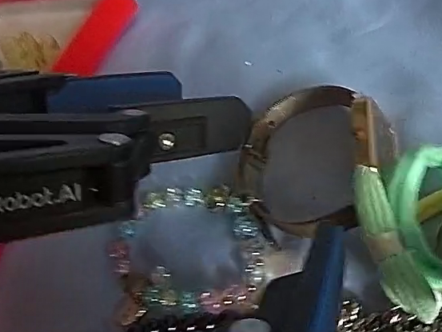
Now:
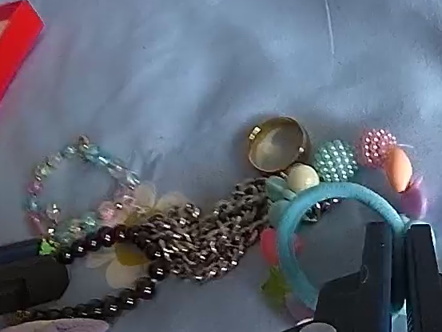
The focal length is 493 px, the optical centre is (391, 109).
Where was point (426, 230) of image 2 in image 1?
out of view
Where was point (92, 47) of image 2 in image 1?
[205, 51]
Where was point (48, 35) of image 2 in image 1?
[144, 20]
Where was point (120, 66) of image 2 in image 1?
[246, 87]
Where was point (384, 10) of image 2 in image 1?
out of view
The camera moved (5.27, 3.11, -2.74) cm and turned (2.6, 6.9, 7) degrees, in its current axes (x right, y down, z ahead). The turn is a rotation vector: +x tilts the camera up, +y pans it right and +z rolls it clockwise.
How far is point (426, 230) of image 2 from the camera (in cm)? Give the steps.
Match in image 1: out of view, so can't triangulate
Depth ≈ 11.9 cm
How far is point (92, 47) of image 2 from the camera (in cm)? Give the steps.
Match in image 1: (205, 51)
Lens distortion: too large to triangulate
Depth ≈ 25.1 cm
